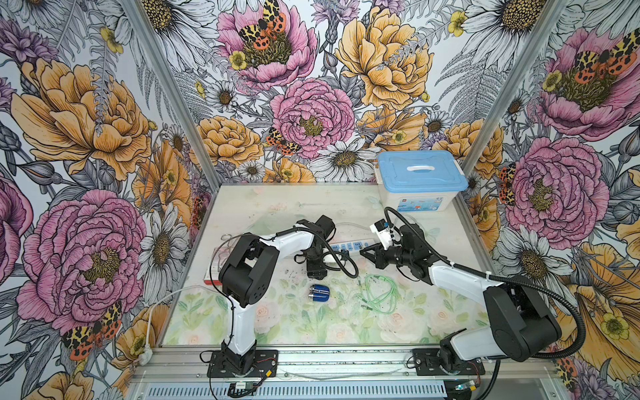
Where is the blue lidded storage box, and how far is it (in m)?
(408, 181), 1.016 m
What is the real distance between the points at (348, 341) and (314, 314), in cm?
13.8
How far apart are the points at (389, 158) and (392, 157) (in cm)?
1.3
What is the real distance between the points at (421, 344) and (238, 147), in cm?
102.8
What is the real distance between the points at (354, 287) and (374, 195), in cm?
46.6
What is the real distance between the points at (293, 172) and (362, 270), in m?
0.581
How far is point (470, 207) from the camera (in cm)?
119.2
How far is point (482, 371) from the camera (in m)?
0.738
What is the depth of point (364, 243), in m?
0.993
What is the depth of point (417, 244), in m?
0.708
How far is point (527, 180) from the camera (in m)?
0.847
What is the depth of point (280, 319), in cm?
84.1
